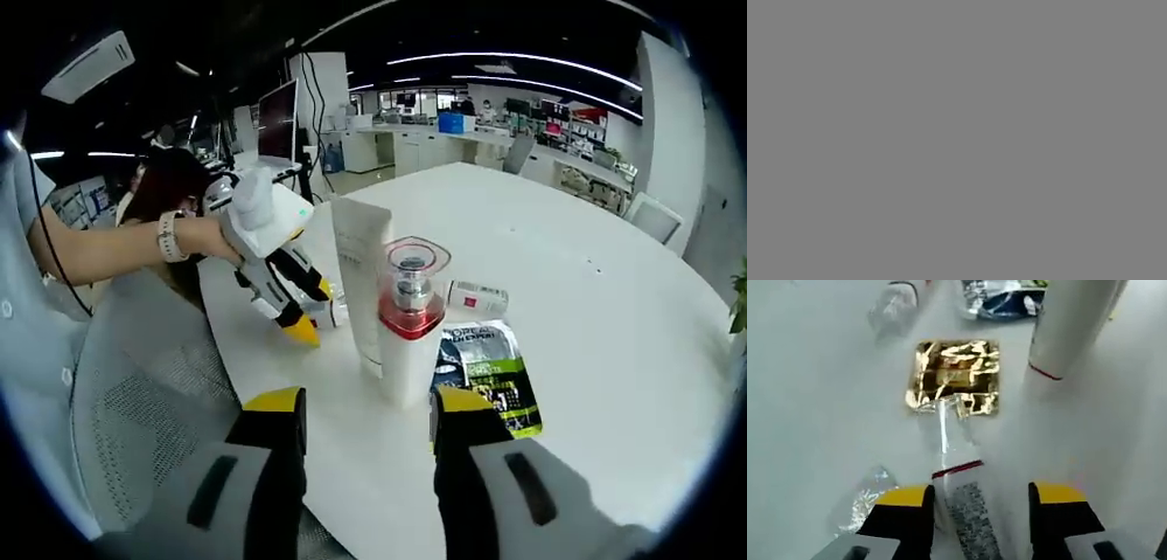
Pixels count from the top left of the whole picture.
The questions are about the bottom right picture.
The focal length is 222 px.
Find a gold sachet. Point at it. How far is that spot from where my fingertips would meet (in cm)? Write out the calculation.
Where the fingertips would meet: at (969, 476), depth ≈ 12.4 cm
Gold sachet: at (953, 376), depth ≈ 16.0 cm
Ahead = object depth − fingertip depth = 16.0 − 12.4 = 3.6 cm
Right of the fingertips ≈ -1.2 cm
Down from the fingertips ≈ -6.1 cm
Total distance = √(ahead² + right² + down²) = √(3.6² + (-1.2)² + (-6.1)²) = 7.2 cm
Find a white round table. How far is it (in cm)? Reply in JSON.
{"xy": [786, 385], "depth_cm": 16.2}
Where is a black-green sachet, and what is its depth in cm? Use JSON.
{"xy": [1004, 286], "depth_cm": 20.3}
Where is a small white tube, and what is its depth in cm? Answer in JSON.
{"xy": [906, 300], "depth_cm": 17.6}
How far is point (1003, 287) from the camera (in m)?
0.202
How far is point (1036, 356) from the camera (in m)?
0.116
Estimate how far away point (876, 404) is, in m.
0.151
